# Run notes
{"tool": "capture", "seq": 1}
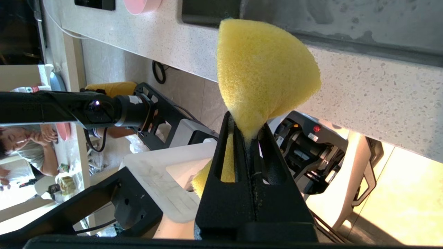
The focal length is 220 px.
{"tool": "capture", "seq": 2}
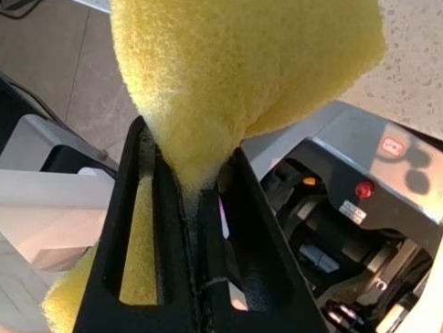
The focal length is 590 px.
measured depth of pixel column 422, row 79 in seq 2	14 inches
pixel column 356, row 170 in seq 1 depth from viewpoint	35 inches
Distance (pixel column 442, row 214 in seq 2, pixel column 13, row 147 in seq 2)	27 inches
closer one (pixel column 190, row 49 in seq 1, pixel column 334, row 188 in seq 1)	Pixel column 190, row 49 in seq 1
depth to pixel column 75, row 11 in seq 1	34 inches
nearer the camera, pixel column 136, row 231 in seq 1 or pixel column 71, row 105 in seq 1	Pixel column 136, row 231 in seq 1
